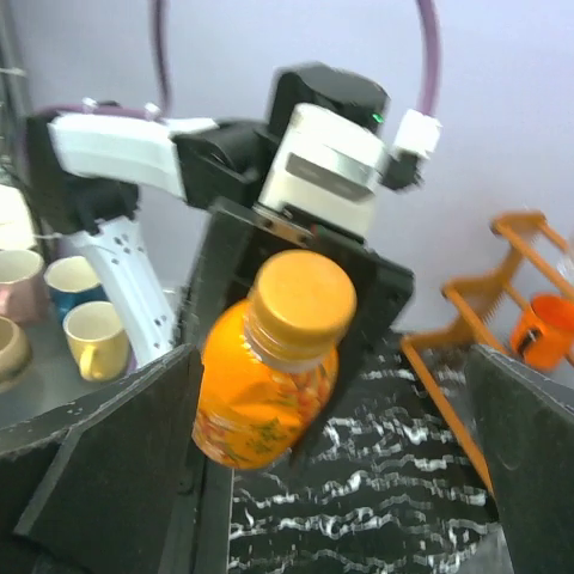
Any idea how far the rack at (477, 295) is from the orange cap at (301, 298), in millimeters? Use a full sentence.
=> The actual distance between the rack at (477, 295) and the orange cap at (301, 298) is close to 728 millimeters.
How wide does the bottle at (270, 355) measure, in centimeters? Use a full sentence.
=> Width-wise, the bottle at (270, 355) comes in at 6.1 centimeters.
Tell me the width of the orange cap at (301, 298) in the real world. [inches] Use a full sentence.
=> In reality, the orange cap at (301, 298) is 1.5 inches wide.
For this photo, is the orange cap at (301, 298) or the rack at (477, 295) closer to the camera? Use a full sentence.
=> Out of the orange cap at (301, 298) and the rack at (477, 295), closest to the camera is the orange cap.
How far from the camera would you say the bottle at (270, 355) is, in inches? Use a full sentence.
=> Measured from the camera, the bottle at (270, 355) is 7.4 inches away.
